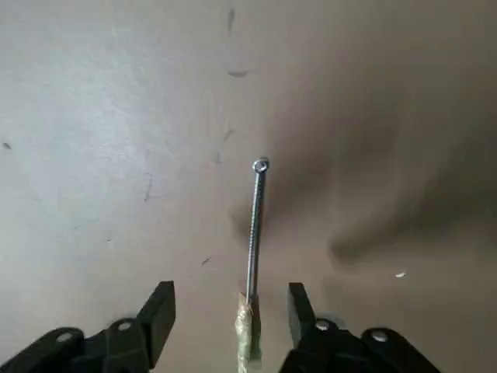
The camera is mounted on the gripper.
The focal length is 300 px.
Q1. Please state the horizontal and vertical adjustment that aligns the gripper's axis with the brush @ (255, 234). Use centimetres.
A1. right 1.2cm / up 2.7cm

Q2. From the fingertips, how far forward (along the gripper axis) is the brush @ (255, 234)? Use centimetres.
A2. 1.5cm

